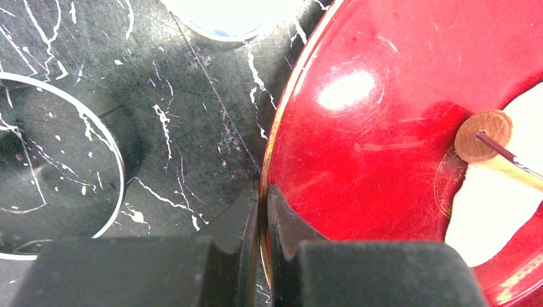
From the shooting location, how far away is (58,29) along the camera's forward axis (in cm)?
11.1

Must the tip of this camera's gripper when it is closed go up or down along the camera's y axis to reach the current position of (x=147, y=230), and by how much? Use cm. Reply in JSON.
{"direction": "down", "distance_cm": 2.2}

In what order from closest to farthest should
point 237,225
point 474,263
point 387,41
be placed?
point 237,225, point 387,41, point 474,263

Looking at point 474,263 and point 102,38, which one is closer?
point 102,38

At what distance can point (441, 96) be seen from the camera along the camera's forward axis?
15.2 centimetres

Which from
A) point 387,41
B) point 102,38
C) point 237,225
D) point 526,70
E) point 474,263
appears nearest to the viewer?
point 237,225

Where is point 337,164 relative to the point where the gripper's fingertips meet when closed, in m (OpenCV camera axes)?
(0.042, -0.013, 0.003)

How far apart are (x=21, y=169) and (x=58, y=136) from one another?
2.4 centimetres

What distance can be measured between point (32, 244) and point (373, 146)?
185 millimetres

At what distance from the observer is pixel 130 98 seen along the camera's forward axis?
12.5cm

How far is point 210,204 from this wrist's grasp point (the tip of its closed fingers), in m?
0.029

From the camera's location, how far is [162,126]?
0.131 meters

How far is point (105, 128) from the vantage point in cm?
12.3

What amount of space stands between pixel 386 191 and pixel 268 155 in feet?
0.266

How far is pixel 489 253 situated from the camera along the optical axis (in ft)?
0.660

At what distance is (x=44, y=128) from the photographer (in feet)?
0.400

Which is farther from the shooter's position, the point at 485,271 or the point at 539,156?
the point at 485,271

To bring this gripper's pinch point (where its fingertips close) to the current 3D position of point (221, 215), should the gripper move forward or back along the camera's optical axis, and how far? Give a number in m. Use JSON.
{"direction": "back", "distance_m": 0.052}

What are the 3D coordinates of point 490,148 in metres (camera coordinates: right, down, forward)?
(0.122, -0.004, 0.149)

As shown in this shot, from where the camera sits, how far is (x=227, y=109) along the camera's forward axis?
13.4cm

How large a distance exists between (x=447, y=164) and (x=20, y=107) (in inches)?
8.80

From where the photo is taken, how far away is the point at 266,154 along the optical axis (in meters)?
0.133

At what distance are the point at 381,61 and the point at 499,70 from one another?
0.245 ft

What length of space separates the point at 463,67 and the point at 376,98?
0.173 ft

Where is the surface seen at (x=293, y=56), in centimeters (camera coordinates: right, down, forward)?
(1.3, -4.8, 13.2)

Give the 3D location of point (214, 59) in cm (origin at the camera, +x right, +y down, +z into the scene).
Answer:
(-2.4, -4.4, 12.6)

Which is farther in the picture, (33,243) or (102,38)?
(33,243)
